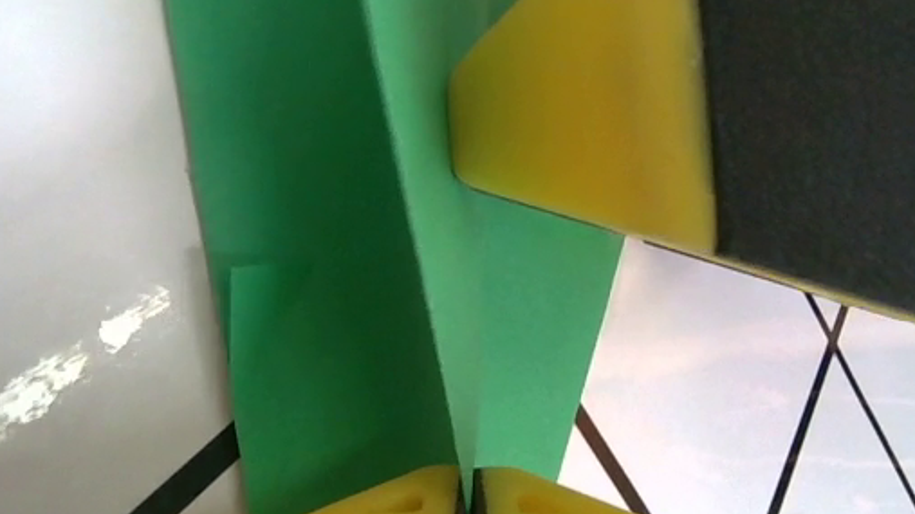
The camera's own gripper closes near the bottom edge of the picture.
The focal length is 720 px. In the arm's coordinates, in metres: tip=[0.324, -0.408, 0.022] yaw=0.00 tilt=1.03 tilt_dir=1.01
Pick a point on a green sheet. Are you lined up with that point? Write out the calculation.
Green sheet: pixel (295, 73)
Spot straight below the gripper: (417, 498)
Offset right in the picture ≈ -0.027 m
Offset up in the picture ≈ 0.057 m
Picture right, in the arm's axes = (cos(yaw), sin(yaw)) = (cos(0.00), sin(0.00)) = (1.000, 0.000)
Picture up, in the arm's axes = (-sin(yaw), cos(yaw)) = (0.000, 1.000)
Move = offset right * picture right + offset up * picture up = -0.027 * (1.000, 0.000) + 0.057 * (0.000, 1.000) = (-0.027, 0.057) m
Target = tip + move = (0.324, -0.408) + (-0.027, 0.057) = (0.297, -0.351) m
Length of the move = sqrt((-0.027)^2 + 0.057^2) = 0.063 m
Lined up (within 0.02 m)? 0.063 >= 0.02, so no
